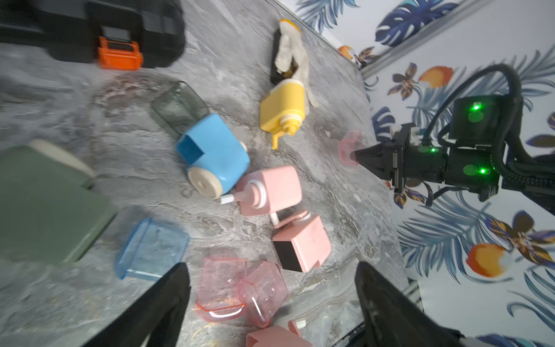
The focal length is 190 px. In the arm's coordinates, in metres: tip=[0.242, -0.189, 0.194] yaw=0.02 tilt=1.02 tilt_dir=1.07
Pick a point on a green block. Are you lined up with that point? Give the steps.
Green block: pixel (45, 204)
Where the gripper would land if lowered straight down: (181, 257)
Error right in the picture: about -0.106 m
Error up in the picture: about 0.037 m
Picture right, in the arm's axes = (cos(yaw), sin(yaw)) = (cos(0.02), sin(0.02)) = (1.000, 0.020)
Picture up, in the arm's axes = (-sin(yaw), cos(yaw)) = (-0.020, 1.000)
Move = error right * picture right + error up * picture up = -0.106 * (1.000, 0.020) + 0.037 * (-0.020, 1.000) = (-0.107, 0.035) m
Target = tip + move = (0.242, -0.189) + (-0.107, 0.035) = (0.135, -0.154) m
Distance to move = sqrt((-0.107)^2 + 0.035^2) = 0.113 m
Lined up (within 0.02 m)? 0.113 >= 0.02, so no
